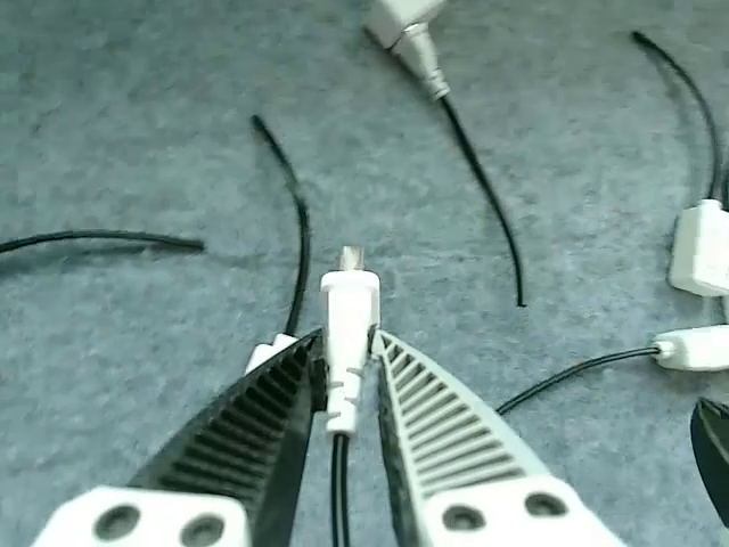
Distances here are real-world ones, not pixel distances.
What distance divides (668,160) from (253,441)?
334mm

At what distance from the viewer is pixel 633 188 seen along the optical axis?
320 mm

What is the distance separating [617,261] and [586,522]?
27.0 centimetres

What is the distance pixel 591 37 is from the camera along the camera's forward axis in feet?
1.09

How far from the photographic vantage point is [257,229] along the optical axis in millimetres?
272

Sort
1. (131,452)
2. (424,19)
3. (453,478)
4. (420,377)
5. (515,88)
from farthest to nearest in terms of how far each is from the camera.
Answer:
(515,88)
(424,19)
(131,452)
(420,377)
(453,478)

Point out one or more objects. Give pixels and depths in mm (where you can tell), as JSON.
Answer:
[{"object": "white two-prong plug", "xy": [349, 313], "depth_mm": 130}, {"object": "black cord", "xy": [340, 491]}, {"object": "grey carpet", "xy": [136, 136], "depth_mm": 268}]

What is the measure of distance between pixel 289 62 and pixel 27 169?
0.15 m

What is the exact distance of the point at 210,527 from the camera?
0.235ft

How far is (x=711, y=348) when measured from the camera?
28.2 centimetres

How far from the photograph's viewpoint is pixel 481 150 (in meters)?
0.30

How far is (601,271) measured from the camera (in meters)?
0.31

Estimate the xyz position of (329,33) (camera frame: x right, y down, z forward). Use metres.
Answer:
(-0.020, -0.139, 0.299)

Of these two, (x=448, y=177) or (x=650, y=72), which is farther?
(x=650, y=72)

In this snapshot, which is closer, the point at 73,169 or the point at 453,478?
the point at 453,478

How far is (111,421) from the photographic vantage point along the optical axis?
0.25 meters

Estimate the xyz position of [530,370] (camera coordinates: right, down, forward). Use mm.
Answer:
(93, 54, 288)

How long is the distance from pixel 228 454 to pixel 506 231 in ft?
0.79
